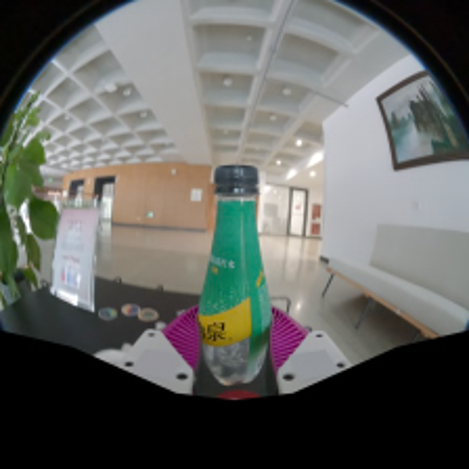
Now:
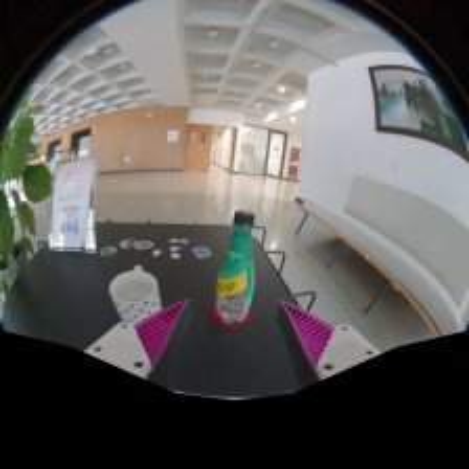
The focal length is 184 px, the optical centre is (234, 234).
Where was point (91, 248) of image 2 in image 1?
[89, 306]
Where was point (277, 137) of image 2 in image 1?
[298, 194]
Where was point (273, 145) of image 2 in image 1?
[294, 203]
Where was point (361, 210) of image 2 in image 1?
[387, 261]
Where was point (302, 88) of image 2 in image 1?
[318, 139]
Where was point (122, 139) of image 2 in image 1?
[146, 193]
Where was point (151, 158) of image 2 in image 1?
[175, 215]
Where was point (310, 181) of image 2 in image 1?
[334, 237]
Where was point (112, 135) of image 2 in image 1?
[136, 187]
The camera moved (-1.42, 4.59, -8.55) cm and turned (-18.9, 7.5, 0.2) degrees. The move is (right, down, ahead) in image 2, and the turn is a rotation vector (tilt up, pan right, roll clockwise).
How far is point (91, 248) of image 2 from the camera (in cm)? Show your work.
In image 1: (89, 306)
Lens distortion: too large to triangulate
Depth by eye ≈ 44.8 cm
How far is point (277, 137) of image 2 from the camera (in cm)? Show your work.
In image 1: (298, 194)
Lens distortion: too large to triangulate
Depth by eye ≈ 714.6 cm
